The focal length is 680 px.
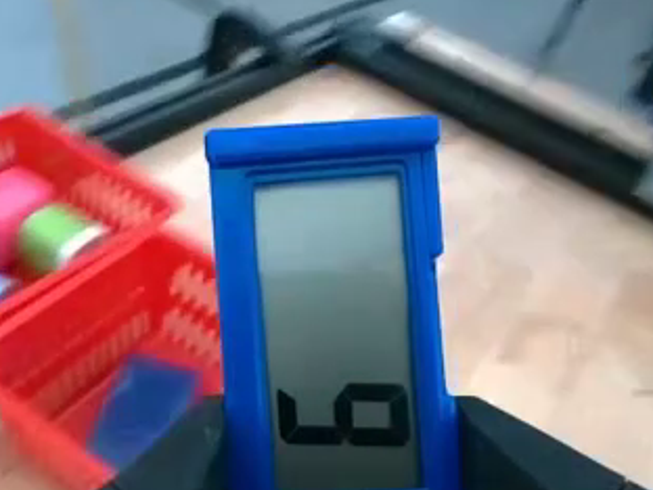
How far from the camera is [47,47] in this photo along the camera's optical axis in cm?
213.1

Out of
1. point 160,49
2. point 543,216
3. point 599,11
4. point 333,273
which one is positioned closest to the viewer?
point 333,273

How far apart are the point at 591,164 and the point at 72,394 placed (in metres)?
0.43

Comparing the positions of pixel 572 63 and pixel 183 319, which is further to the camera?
pixel 572 63

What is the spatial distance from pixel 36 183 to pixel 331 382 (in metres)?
0.29

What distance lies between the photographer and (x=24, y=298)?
0.813ft

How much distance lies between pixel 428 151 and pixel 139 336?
9.26 inches

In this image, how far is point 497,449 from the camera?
85mm

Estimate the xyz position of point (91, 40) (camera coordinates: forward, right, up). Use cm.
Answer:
(222.9, -77.7, 66.8)

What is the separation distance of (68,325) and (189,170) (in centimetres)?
19.3

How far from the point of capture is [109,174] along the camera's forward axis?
0.33m

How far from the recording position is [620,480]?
2.98 inches

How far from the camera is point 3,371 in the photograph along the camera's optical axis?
0.24 metres

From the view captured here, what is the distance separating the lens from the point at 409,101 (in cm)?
58.6

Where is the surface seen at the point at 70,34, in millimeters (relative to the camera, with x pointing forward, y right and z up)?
(2233, -849, 692)

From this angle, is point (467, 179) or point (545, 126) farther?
point (545, 126)

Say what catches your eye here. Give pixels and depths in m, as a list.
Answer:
- blue counter [331, 327]: 0.099 m

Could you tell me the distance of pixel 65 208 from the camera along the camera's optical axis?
33.9 centimetres
